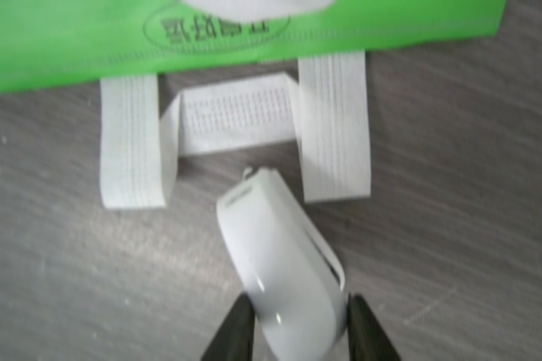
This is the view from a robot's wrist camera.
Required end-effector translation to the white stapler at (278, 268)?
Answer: left 0.010 meters, up 0.019 meters, back 0.001 meters
